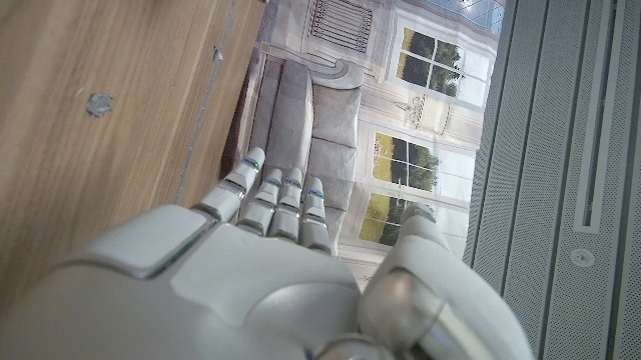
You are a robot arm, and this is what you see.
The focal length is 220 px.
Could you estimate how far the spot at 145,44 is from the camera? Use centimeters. Around 18.6 centimeters.
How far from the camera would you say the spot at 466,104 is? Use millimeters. 812 millimeters from the camera.
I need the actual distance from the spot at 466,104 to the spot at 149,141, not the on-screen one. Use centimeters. About 95.5 centimeters.
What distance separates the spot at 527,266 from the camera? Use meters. About 1.145 meters from the camera.
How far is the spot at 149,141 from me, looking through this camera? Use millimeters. Somewhere near 232 millimeters.
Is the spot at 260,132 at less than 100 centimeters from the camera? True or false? true
